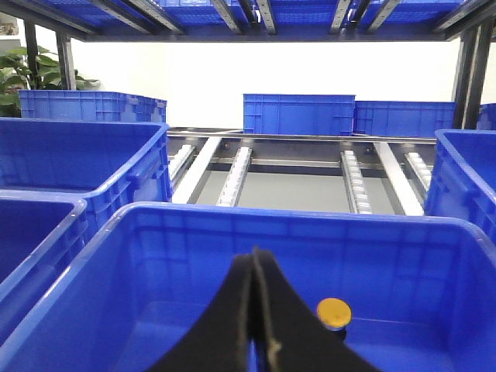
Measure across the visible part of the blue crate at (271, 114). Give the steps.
Real span: about 41.2 cm
Opposite edges: (244, 113), (352, 115)
Span in the image = sqrt((352 - 244)^2 + (115 - 113)^2) = 108 px
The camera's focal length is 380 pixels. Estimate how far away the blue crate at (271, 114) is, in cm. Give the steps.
Depth = focal length * real span / span in the image = 380 * 41.2 / 108 = 145.0 cm
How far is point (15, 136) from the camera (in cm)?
82.8
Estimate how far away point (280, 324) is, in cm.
7.5
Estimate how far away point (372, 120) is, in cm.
177.2
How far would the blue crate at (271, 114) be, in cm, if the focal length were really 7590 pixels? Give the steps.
Depth = focal length * real span / span in the image = 7590 * 41.2 / 108 = 2895.4 cm
